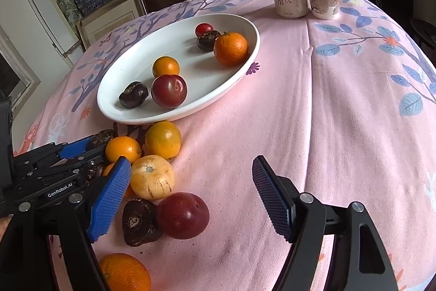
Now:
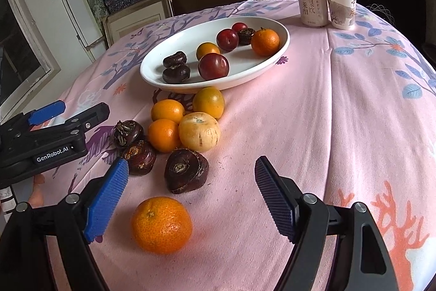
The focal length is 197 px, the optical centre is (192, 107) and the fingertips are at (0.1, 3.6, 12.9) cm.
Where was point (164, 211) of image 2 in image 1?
[118, 273]
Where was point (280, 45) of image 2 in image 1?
[248, 50]
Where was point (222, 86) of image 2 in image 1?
[178, 116]
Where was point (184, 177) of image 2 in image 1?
[137, 234]
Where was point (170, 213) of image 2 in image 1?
[125, 272]
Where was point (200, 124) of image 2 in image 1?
[149, 174]
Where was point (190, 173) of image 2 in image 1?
[142, 230]
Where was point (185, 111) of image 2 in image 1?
[140, 147]
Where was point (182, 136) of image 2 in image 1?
[133, 188]
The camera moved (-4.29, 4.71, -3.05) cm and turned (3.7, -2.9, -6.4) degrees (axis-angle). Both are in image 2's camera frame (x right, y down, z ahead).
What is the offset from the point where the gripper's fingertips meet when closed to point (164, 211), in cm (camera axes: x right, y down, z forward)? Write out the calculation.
In image 1: (118, 273)
Lens distortion: too large to triangulate
Estimated depth ≈ 12.1 cm
Right of the camera ≈ -1.9 cm
Down from the camera ≈ 7.2 cm
From the fingertips = (right, down, depth) - fingertips = (-1.9, 7.2, 12.1) - (0.1, 3.6, 12.9) = (-2.0, 3.6, -0.8) cm
Is that point where the fingertips would close? no
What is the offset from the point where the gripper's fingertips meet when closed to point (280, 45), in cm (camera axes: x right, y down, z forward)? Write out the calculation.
In image 1: (248, 50)
Lens distortion: too large to triangulate
Estimated depth ≈ 26.4 cm
Right of the camera ≈ 13.2 cm
Down from the camera ≈ -9.4 cm
From the fingertips = (right, down, depth) - fingertips = (13.2, -9.4, 26.4) - (0.1, 3.6, 12.9) = (13.1, -13.0, 13.5) cm
Is that point where the fingertips would close? no
